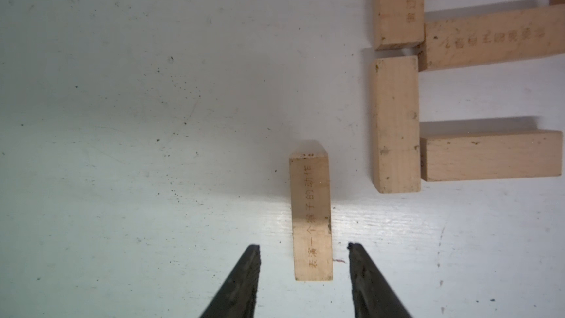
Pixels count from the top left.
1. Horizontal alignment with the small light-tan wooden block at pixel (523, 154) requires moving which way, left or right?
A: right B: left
A
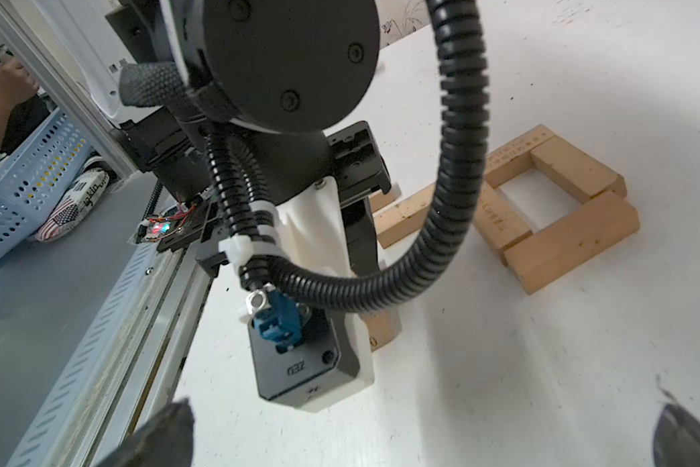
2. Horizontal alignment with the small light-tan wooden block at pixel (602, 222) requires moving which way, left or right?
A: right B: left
A
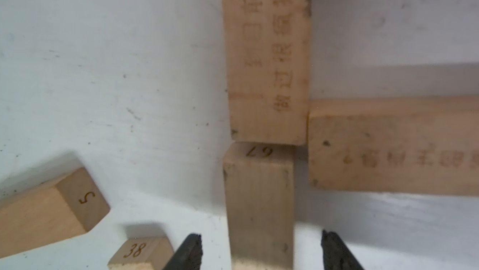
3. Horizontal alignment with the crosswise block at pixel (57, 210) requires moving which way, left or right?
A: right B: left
B
